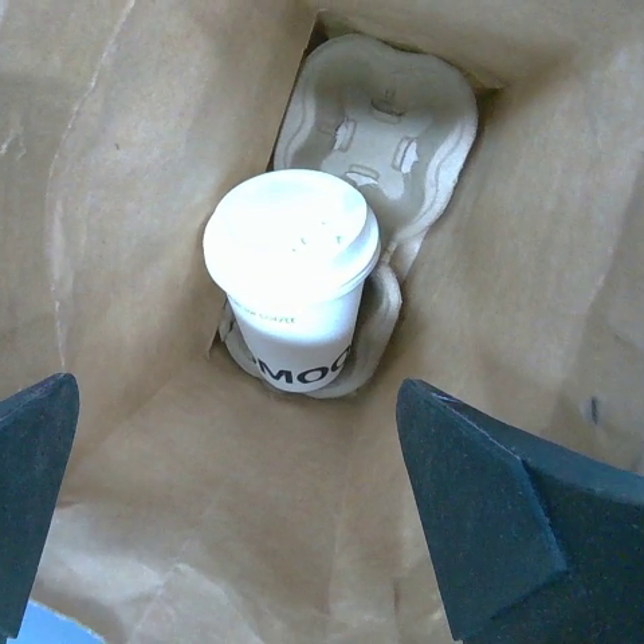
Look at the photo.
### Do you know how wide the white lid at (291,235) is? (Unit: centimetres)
Somewhere near 8.3 cm.

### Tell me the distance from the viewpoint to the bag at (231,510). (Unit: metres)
The camera is 0.192 m from the bag at (231,510).

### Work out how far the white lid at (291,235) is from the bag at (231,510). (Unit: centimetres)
Best guess: 12.2 cm.

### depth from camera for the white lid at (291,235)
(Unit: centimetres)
About 24.3 cm from the camera.

